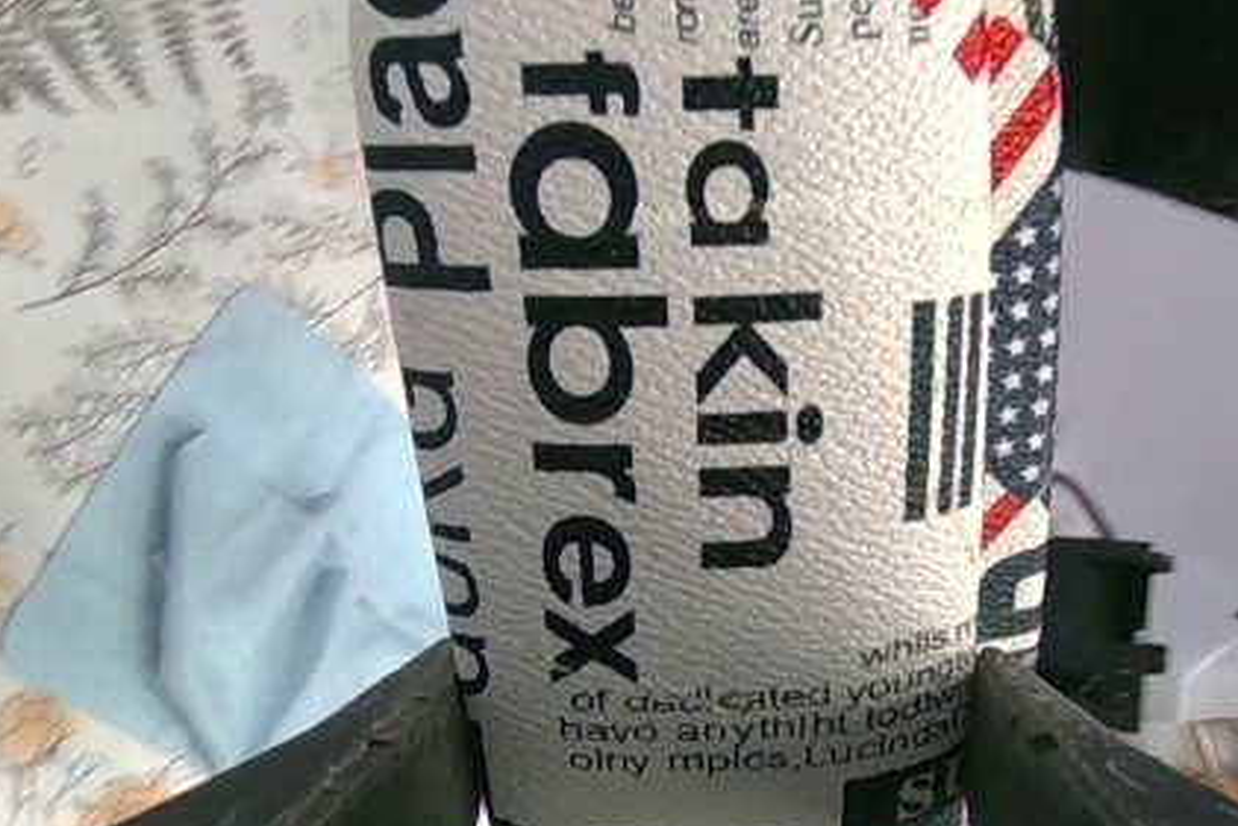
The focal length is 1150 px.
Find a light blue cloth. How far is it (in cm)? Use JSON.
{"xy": [242, 580], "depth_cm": 33.1}
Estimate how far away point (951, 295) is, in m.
0.112
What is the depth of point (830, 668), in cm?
12.5
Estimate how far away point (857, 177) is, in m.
0.105
